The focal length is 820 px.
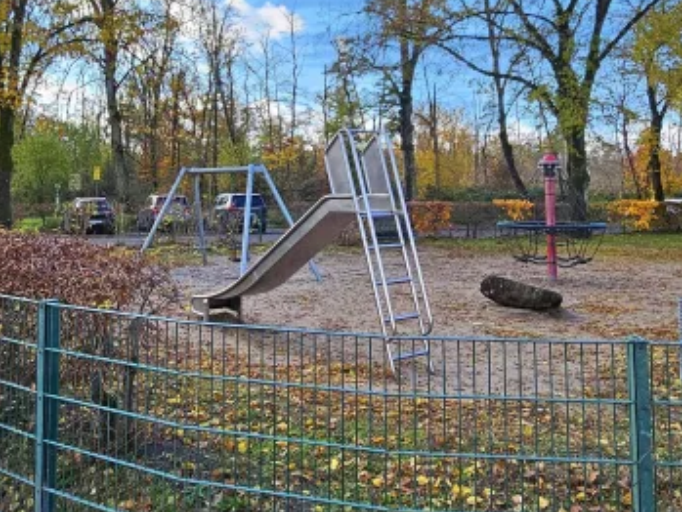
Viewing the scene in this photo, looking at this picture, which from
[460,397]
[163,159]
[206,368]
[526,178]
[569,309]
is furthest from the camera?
[526,178]

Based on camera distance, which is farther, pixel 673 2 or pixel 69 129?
pixel 69 129

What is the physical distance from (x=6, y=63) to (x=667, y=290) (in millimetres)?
15330

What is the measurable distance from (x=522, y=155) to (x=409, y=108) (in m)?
30.1

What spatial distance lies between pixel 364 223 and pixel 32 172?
3529 cm

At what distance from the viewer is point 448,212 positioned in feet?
87.6

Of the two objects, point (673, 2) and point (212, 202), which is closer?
point (673, 2)

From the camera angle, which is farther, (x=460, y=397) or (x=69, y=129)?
(x=69, y=129)

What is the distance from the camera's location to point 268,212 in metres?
31.3

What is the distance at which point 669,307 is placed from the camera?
11.0 meters

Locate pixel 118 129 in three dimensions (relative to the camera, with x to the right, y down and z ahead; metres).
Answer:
(-6.92, -3.96, 24.88)

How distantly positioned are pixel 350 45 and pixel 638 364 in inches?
979

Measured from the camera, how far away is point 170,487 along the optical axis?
3.69 m

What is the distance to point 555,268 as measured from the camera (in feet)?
48.6

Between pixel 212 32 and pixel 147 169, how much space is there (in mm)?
7309

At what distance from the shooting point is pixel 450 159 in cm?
5616

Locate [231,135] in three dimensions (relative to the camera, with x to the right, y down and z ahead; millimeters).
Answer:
(-5461, -6067, 40088)

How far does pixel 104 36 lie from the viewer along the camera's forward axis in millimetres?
19678

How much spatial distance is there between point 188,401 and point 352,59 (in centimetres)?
2377

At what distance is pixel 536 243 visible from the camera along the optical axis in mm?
21772

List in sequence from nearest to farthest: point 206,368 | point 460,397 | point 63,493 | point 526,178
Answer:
point 460,397
point 63,493
point 206,368
point 526,178

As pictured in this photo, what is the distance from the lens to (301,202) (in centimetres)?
2974

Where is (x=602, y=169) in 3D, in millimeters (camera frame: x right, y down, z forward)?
(18408, -6295, 57554)
